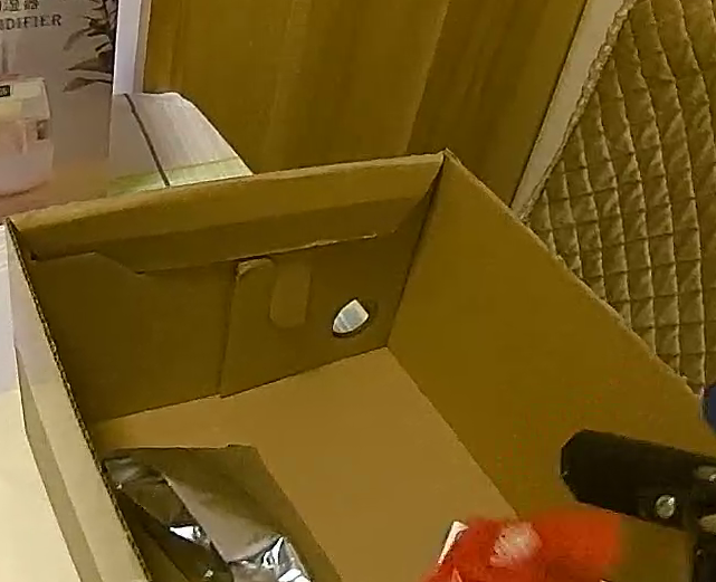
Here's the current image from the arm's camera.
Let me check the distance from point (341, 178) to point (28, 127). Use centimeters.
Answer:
About 21.0 centimeters.
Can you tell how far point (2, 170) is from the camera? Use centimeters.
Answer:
About 46.7 centimeters.
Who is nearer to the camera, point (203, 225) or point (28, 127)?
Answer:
Point (203, 225).
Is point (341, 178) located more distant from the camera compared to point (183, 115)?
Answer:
No.
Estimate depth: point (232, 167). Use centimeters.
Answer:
About 59.6 centimeters.
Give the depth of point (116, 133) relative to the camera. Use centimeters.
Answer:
About 60.0 centimeters.
